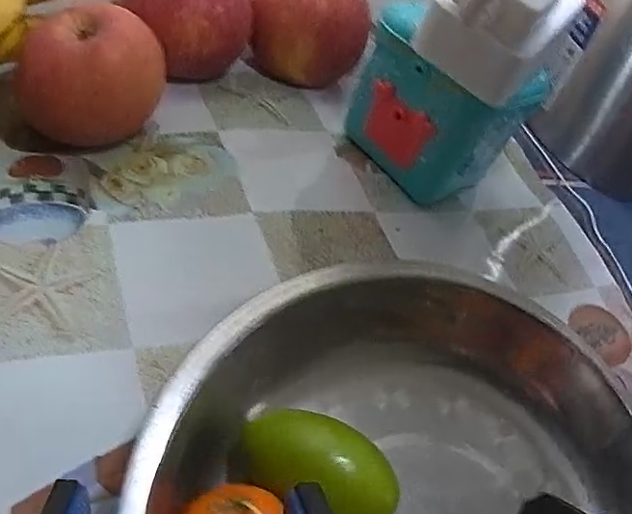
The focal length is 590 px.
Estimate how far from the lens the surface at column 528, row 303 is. The camera is 25.3 centimeters from the surface at column 528, row 303.
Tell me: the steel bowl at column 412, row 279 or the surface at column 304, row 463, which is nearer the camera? The surface at column 304, row 463 sits closer.
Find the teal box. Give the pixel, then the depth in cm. column 436, row 115, 28.4 centimeters
